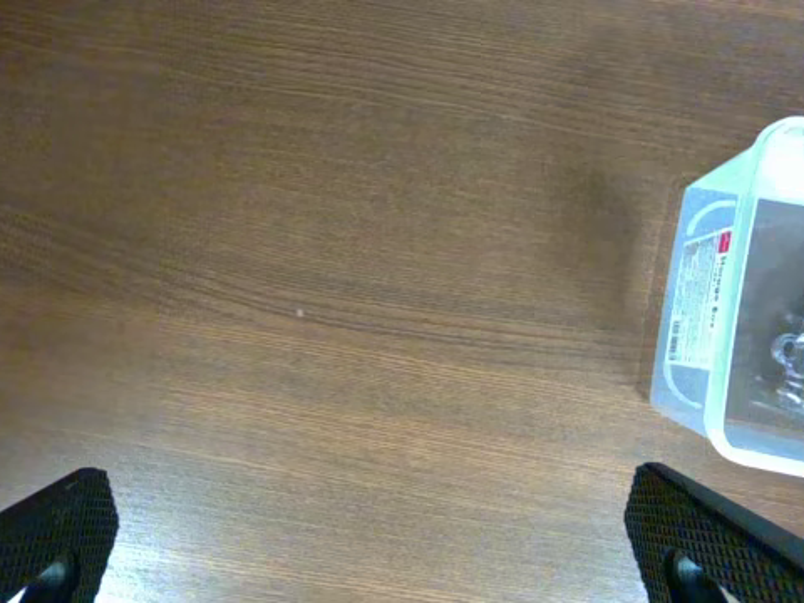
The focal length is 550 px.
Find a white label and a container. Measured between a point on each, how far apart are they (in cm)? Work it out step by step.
White label: pixel (706, 252), depth ≈ 31.4 cm
Container: pixel (766, 300), depth ≈ 37.5 cm
Difference across the image ≈ 8.4 cm
Depth difference = 37.5 - 31.4 = 6.1 cm
Total distance = √(difference across the image² + depth difference²) = √(8.4² + 6.1²) = 10.4 cm
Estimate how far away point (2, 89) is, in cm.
41.5
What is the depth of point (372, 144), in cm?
39.7
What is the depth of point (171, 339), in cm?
39.9
